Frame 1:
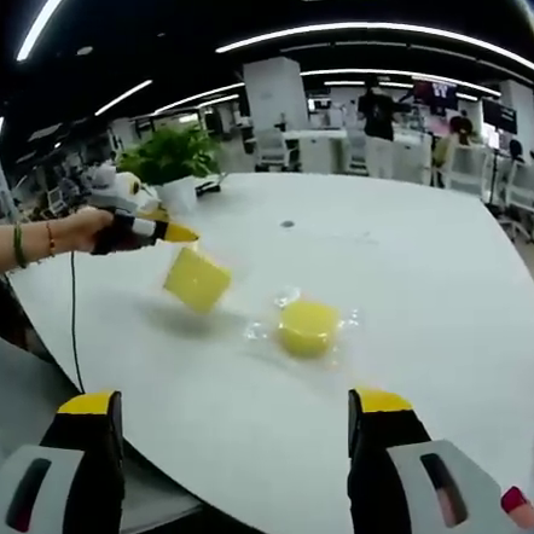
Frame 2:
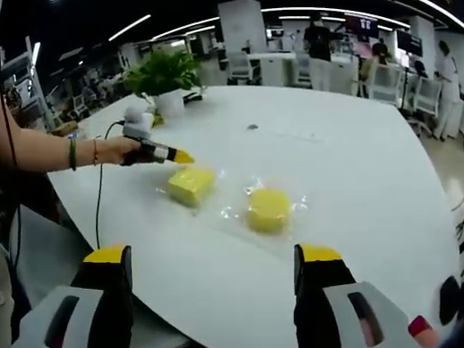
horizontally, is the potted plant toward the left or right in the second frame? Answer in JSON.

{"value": "left"}

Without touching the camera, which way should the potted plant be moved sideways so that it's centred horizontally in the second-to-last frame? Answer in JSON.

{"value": "right"}

